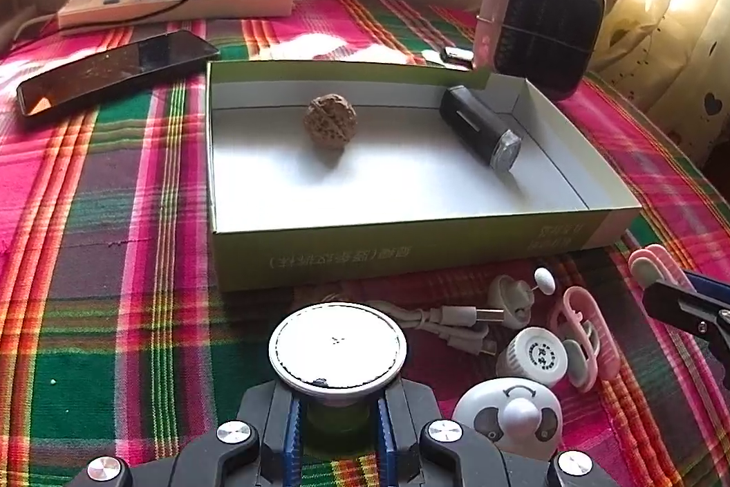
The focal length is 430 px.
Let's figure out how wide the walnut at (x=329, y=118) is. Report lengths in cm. 3.0 centimeters
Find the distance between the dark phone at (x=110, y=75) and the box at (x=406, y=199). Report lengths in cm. 22.8 centimeters
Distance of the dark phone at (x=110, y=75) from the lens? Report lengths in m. 0.264 meters
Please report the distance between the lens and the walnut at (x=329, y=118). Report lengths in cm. 23.1 centimeters
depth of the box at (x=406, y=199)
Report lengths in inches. 9.0 inches
